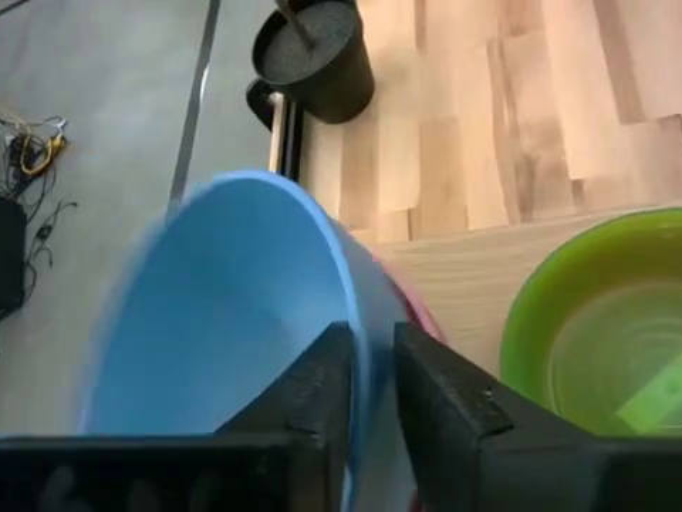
Is the surface at (41, 154) farther from the camera than the green bowl located at (647, 342)? yes
What depth would a depth sensor at the camera report for the surface at (627, 97) in millimeters? Looks like 401 millimeters.
Does the surface at (561, 40) lie beyond 790 millimeters of the camera? no
